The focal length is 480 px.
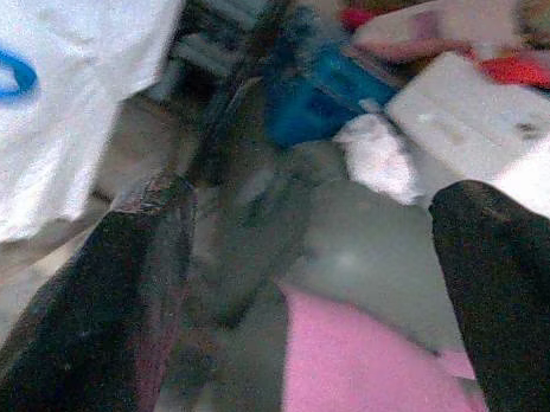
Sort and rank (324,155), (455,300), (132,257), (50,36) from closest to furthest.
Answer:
(132,257)
(455,300)
(50,36)
(324,155)

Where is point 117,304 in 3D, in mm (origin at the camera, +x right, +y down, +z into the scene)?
(-20, 13, 61)

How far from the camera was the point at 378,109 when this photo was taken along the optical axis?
108.1 centimetres

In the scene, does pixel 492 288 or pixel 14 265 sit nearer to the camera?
pixel 492 288

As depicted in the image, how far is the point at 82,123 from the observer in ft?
2.92

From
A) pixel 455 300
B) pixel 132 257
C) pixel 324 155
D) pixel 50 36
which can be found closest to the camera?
pixel 132 257

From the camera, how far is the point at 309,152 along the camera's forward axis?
97.4 centimetres

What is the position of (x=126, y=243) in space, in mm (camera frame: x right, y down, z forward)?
(-22, 5, 70)

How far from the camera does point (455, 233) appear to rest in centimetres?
9.5

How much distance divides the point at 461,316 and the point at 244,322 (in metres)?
0.86

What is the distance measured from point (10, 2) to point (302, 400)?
69.1 centimetres

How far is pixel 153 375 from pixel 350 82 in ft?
3.40

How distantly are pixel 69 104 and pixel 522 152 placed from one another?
0.78 metres

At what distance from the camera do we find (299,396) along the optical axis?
58.1 centimetres

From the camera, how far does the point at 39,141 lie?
85.3 centimetres

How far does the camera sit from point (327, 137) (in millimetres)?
1131

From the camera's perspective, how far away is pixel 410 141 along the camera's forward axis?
3.179 feet

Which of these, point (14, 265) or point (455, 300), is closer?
point (455, 300)

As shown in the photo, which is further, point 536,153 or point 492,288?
point 536,153

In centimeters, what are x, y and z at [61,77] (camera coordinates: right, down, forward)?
(-36.8, -22.1, 80.6)

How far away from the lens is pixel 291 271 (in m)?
0.80

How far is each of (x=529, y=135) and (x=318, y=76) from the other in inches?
17.61
